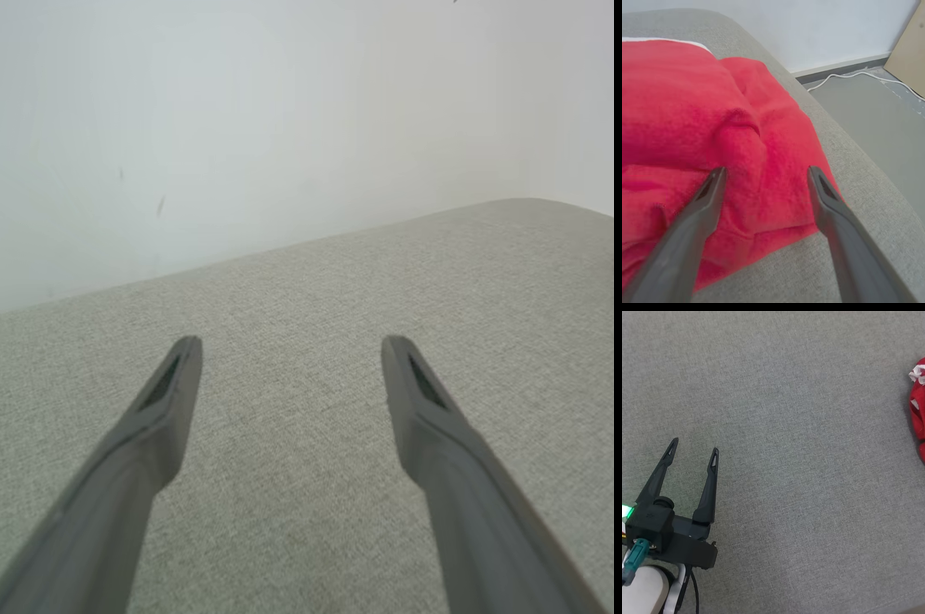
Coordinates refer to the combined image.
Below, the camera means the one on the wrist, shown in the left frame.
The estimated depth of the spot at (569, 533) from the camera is 0.162 m.
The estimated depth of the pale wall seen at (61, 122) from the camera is 0.365 m.
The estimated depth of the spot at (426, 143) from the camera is 0.600 m.
